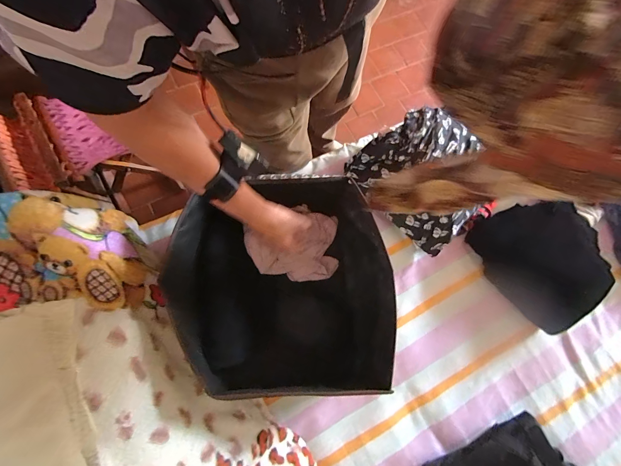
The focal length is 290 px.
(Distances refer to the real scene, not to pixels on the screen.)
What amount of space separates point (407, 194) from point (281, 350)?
0.453m

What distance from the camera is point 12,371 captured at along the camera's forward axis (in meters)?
0.313

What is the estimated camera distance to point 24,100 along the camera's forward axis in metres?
0.828

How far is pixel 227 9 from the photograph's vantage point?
19.5 cm

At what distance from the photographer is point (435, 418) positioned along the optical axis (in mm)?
622

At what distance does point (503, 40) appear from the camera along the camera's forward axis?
0.301 m

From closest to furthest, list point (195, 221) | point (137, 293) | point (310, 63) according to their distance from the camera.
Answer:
point (310, 63), point (137, 293), point (195, 221)

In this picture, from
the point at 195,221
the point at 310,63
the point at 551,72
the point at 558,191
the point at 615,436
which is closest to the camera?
the point at 551,72

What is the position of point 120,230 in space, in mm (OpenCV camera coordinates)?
(-352, -5, 540)

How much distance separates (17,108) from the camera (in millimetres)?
820

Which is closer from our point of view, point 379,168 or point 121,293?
point 121,293

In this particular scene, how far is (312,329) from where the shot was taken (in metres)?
0.684

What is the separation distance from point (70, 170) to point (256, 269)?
0.645m

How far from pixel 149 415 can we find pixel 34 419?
0.454ft

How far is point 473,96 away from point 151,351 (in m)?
0.567

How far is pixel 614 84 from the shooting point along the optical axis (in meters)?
0.254

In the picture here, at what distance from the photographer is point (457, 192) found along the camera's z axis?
0.443 m

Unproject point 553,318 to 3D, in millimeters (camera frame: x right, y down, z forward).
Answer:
(524, 184, 629)

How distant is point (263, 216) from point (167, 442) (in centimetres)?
34.2

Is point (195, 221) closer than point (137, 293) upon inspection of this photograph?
No

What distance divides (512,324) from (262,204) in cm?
62.9

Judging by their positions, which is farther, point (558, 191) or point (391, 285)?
point (391, 285)

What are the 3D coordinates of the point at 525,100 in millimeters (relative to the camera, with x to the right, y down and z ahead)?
(224, -138, 304)
